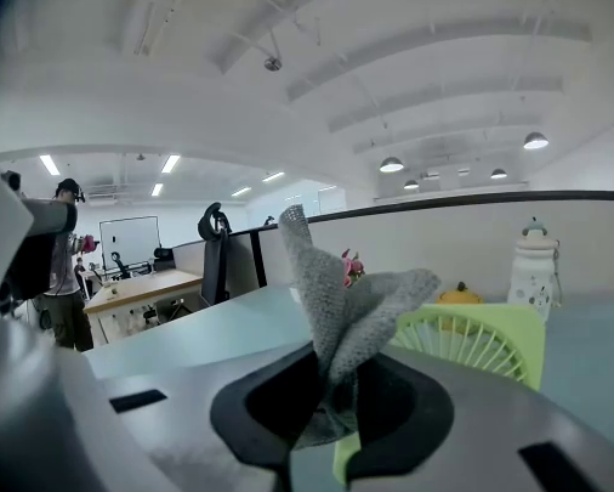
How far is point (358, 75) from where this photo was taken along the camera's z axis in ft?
7.729

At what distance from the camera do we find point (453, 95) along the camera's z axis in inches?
86.94

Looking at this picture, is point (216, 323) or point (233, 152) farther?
point (233, 152)

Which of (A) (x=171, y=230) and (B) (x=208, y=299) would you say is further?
(A) (x=171, y=230)

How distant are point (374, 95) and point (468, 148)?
3.627 m

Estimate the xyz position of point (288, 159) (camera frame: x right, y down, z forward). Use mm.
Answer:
(-397, -1660, 3369)

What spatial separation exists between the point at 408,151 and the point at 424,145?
52.8cm

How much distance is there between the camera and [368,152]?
4.775 metres

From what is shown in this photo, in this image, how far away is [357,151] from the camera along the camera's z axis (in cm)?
476.2

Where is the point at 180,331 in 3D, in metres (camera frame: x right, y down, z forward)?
(-0.351, 0.227, 0.435)

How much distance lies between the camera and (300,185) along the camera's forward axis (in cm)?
592.3

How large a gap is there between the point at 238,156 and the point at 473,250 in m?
3.079

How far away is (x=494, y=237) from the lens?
0.939 ft

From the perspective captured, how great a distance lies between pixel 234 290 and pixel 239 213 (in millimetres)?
6869

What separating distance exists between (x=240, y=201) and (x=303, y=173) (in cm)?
433.6

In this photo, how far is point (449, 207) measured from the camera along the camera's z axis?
1.146 feet

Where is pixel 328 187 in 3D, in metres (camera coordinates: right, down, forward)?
(0.615, -1.771, 5.360)

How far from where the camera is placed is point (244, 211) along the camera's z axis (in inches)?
294.92

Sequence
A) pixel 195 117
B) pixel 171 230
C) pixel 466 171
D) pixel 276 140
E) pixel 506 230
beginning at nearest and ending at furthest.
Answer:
pixel 506 230 → pixel 195 117 → pixel 276 140 → pixel 466 171 → pixel 171 230

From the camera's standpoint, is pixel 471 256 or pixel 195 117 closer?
pixel 471 256

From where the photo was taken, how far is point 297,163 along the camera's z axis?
3.564 metres

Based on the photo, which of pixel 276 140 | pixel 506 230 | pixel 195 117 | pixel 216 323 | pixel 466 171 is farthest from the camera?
pixel 466 171

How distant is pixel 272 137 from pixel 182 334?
11.161ft
